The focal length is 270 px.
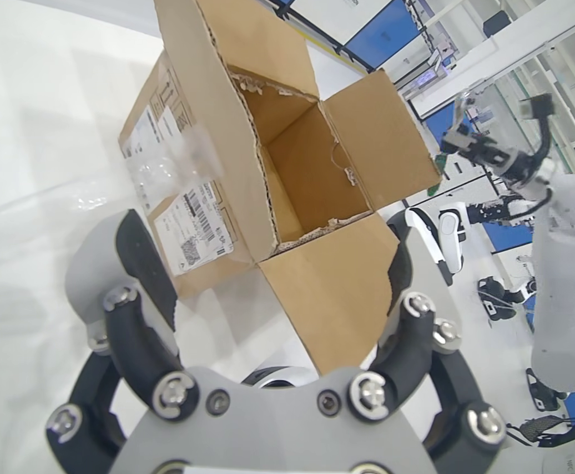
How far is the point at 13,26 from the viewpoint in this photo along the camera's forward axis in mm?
277

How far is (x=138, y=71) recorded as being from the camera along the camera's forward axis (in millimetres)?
397

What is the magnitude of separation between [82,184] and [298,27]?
3.30 metres

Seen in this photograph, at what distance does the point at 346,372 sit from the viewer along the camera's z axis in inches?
2.65

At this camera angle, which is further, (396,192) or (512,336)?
(512,336)

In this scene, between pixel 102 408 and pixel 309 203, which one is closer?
pixel 102 408

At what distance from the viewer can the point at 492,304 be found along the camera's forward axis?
3882mm

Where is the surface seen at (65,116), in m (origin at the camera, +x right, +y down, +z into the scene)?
(-0.283, -0.152, 0.301)

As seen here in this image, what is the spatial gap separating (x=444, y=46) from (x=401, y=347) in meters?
6.53

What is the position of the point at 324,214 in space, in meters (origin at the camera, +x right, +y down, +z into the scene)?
(0.069, -0.042, 0.497)

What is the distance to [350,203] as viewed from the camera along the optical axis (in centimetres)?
46.1

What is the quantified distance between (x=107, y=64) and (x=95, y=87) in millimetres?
56

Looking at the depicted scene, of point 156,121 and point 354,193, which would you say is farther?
point 354,193

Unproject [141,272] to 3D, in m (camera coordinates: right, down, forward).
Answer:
(-0.051, 0.013, 0.091)

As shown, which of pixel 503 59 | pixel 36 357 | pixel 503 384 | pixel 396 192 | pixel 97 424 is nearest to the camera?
pixel 97 424

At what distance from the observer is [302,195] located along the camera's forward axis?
514 millimetres

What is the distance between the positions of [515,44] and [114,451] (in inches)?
241.55

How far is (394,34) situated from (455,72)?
73.15 inches

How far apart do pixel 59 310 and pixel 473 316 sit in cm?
410.3

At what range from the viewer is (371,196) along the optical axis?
44.0 cm

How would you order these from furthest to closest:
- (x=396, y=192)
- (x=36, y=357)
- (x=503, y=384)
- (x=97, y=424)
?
(x=503, y=384) → (x=396, y=192) → (x=36, y=357) → (x=97, y=424)

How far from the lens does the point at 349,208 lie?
0.46 metres

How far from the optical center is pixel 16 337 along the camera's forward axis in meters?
0.22
